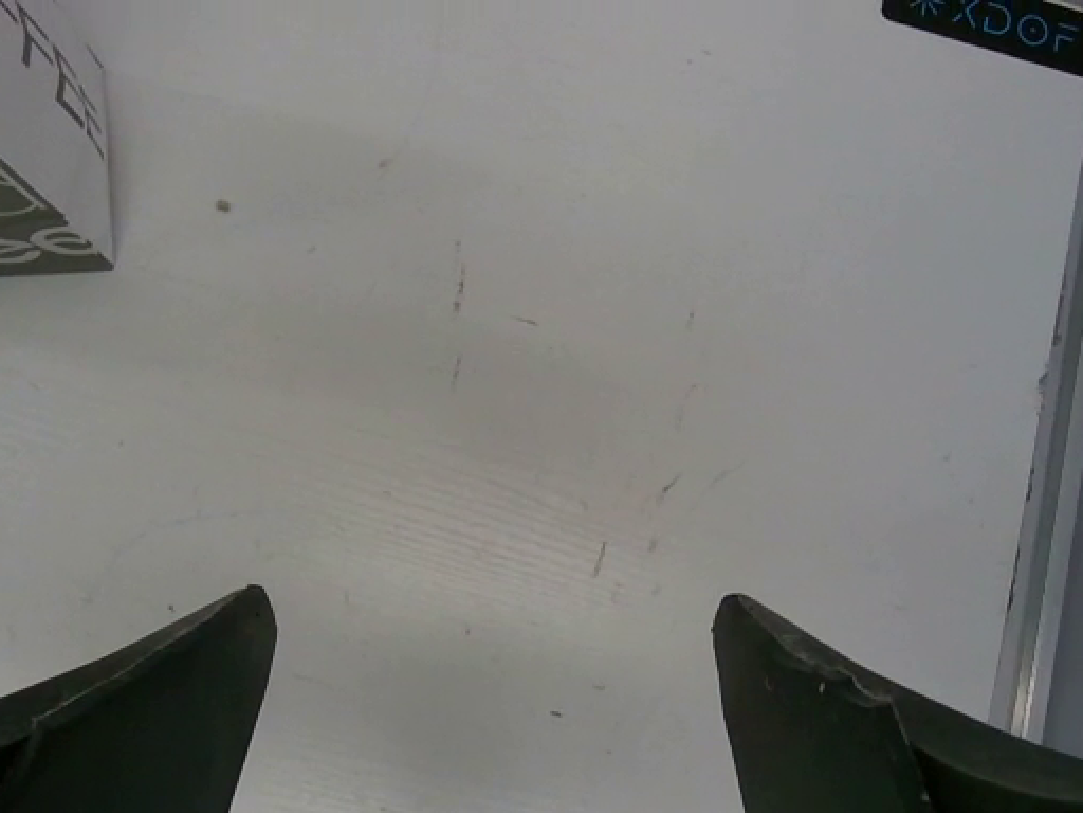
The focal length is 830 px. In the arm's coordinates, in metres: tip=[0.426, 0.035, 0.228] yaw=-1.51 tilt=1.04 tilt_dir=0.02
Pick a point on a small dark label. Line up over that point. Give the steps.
Small dark label: at (988, 37)
Where the gripper would land: (478, 633)
Offset right in the image ≈ 0.245 m
Offset up in the image ≈ 0.295 m
Image right, in the arm's axes = (cos(yaw), sin(yaw)) = (cos(-1.51), sin(-1.51)) = (0.061, -0.998)
Image up, in the arm's axes = (-sin(yaw), cos(yaw)) = (0.998, 0.061)
Move = offset right × image right + offset up × image up = 0.245 × (0.061, -0.998) + 0.295 × (0.998, 0.061) = (0.309, -0.227) m
Target = tip + move = (0.426, 0.035) + (0.309, -0.227) = (0.735, -0.192) m
Distance to move = √(0.309² + (-0.227)²) = 0.383 m
Already lined up (within 0.02 m)? 0.383 ≥ 0.02, so no
